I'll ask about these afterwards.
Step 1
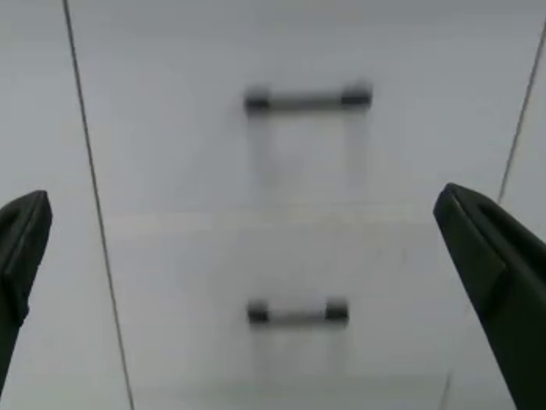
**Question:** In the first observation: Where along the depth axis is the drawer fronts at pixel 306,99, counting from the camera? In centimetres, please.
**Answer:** about 42.8 cm

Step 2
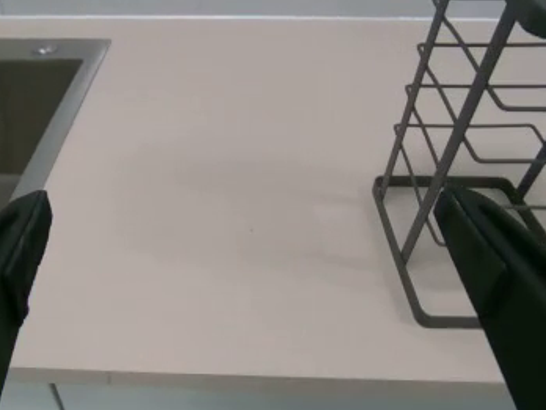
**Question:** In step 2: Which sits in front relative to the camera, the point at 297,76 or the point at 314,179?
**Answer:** the point at 314,179

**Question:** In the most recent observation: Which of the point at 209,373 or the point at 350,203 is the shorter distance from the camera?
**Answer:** the point at 209,373

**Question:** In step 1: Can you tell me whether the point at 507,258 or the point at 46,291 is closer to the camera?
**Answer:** the point at 507,258

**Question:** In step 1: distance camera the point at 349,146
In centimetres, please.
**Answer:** about 44.9 cm

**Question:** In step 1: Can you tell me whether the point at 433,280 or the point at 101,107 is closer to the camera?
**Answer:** the point at 101,107

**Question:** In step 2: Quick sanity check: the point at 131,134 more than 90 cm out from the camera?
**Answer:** no

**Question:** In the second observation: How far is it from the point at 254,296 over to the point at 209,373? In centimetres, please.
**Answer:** about 6.6 cm

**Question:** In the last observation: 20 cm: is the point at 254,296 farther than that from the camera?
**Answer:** yes

